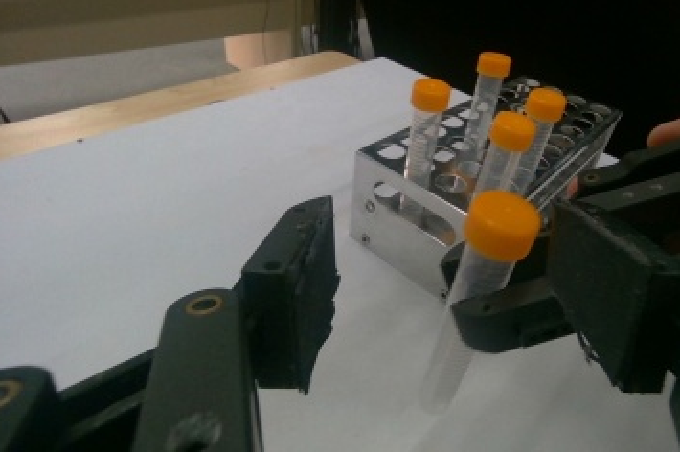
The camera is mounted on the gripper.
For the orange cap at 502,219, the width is 0.020 m.
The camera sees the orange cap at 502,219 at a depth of 0.119 m.
